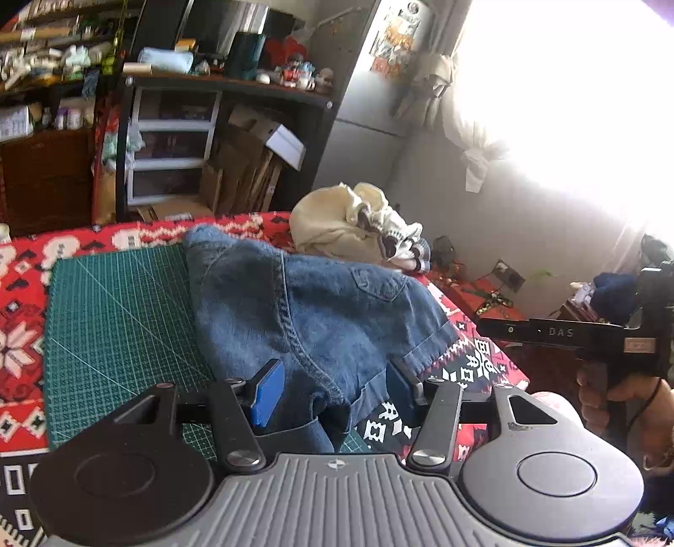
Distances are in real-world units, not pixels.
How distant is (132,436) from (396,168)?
80.97 inches

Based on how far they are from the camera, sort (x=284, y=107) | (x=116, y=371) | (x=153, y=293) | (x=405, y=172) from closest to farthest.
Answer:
(x=116, y=371) → (x=153, y=293) → (x=284, y=107) → (x=405, y=172)

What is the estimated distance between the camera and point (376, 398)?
0.342 metres

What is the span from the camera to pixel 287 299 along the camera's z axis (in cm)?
32.6

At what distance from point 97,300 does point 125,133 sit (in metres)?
1.017

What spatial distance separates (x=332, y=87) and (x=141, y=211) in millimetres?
1181

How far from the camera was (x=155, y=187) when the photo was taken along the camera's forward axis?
143.6 cm

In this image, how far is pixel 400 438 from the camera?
1.037ft

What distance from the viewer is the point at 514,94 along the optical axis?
46.23 inches

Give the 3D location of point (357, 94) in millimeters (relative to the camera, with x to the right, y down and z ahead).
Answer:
(108, -1040, 1399)

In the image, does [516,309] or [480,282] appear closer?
[516,309]

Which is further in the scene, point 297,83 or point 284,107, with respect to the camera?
point 284,107

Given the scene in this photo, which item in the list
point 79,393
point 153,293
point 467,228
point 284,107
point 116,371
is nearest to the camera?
point 79,393

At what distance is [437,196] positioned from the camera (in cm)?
173.0

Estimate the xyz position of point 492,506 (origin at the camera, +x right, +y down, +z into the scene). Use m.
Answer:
(0.029, 0.041, 0.044)

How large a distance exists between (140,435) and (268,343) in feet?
0.802

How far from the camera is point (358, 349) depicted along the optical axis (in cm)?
38.8

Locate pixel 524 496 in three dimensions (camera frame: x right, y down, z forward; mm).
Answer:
(37, 41, 44)

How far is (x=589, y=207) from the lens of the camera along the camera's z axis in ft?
3.459

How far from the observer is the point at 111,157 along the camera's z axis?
100.3cm

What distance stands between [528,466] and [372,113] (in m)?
1.794

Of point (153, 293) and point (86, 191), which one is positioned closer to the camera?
point (153, 293)

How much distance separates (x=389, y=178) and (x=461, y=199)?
0.505 m
